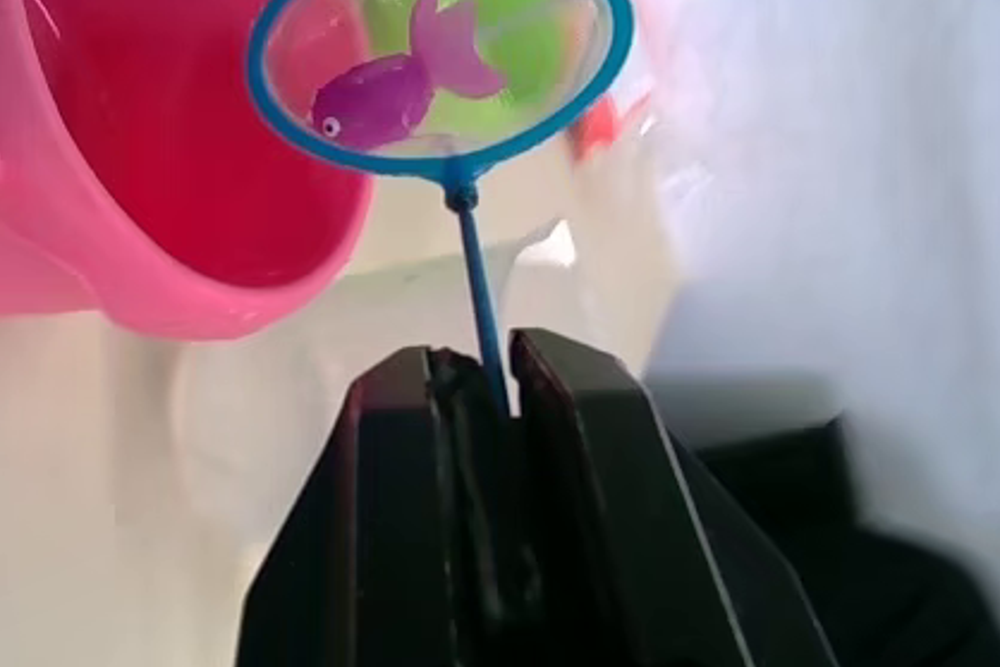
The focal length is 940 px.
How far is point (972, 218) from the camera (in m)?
0.77
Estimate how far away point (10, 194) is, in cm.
15.2
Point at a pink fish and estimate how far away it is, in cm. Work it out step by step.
Location: (369, 108)
Edges: (352, 148), (474, 26)
Span in the image = sqrt((474 - 352)^2 + (148 - 26)^2) = 173 px
Physical span ≈ 3.4 cm
Distance = focal length * physical span / span in the image = 940 * 3.4 / 173 = 18.5 cm
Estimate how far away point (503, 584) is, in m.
0.06
